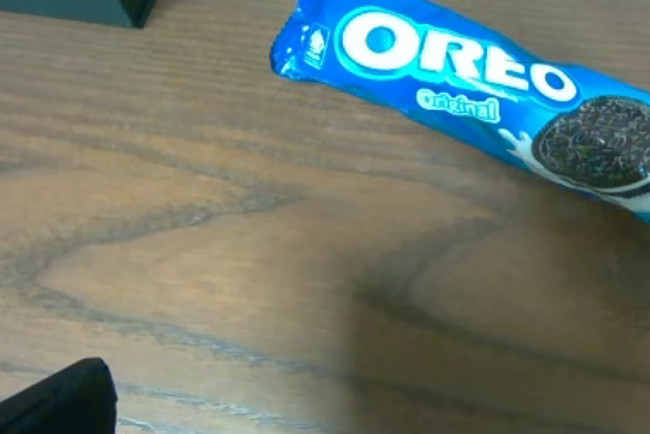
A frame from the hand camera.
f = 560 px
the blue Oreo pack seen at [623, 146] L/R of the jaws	right
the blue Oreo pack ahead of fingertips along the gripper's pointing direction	0.10 m
